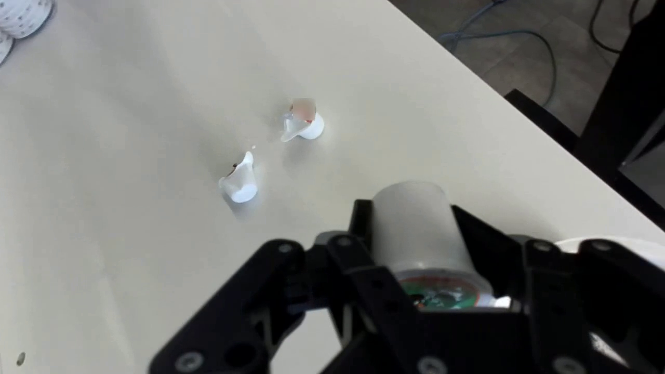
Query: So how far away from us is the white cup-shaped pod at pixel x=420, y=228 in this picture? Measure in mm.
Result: It's roughly 139 mm from the lens.
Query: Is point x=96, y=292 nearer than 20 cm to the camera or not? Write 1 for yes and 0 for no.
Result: 0
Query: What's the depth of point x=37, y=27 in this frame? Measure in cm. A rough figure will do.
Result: Roughly 65 cm.
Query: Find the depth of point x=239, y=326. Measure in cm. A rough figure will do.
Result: The camera is 9 cm from point x=239, y=326.
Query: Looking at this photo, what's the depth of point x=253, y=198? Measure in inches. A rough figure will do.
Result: Somewhere near 15 in.
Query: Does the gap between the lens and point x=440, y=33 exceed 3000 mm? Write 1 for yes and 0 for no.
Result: 0
